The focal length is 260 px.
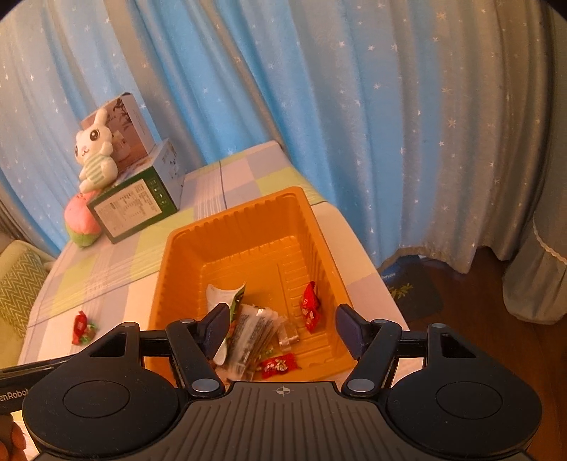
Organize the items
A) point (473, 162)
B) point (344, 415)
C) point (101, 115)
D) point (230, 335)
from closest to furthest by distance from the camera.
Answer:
1. point (344, 415)
2. point (230, 335)
3. point (101, 115)
4. point (473, 162)

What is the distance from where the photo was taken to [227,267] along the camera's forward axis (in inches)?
15.72

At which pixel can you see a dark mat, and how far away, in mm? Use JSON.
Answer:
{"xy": [415, 287], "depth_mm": 1107}

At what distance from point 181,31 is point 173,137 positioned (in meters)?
0.35

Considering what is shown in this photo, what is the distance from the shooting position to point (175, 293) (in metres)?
0.33

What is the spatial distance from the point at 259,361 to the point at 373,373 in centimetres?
21.4

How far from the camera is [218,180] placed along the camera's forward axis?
641 millimetres

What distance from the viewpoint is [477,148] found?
2.243 ft

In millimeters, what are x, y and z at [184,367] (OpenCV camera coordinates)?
(-27, 33, 64)

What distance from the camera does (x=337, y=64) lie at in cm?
59.9

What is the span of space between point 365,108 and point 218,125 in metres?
0.47

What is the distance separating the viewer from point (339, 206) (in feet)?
3.32

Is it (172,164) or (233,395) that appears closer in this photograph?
(233,395)

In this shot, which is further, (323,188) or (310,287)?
(323,188)

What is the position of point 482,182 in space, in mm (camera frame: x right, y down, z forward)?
(718, -226, 739)

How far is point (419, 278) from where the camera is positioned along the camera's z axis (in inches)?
44.41

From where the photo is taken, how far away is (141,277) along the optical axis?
1.465 feet

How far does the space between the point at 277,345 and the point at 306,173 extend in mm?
726
